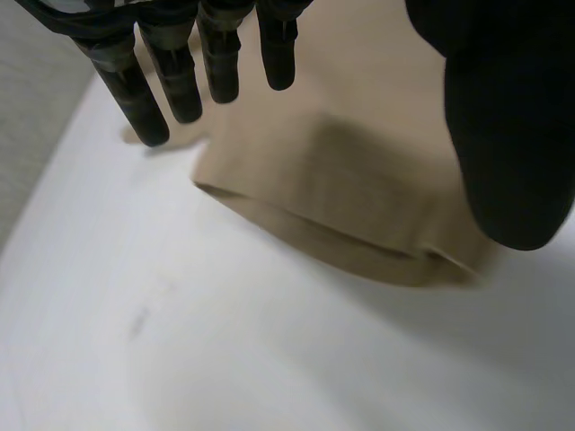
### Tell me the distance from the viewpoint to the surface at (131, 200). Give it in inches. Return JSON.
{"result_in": 16}

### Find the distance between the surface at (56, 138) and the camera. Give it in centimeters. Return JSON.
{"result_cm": 71}

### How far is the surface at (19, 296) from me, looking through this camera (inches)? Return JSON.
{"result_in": 21}

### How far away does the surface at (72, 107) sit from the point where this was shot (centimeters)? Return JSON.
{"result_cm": 71}

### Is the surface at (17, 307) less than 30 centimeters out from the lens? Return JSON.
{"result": false}

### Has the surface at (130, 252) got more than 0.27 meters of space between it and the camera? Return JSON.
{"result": true}

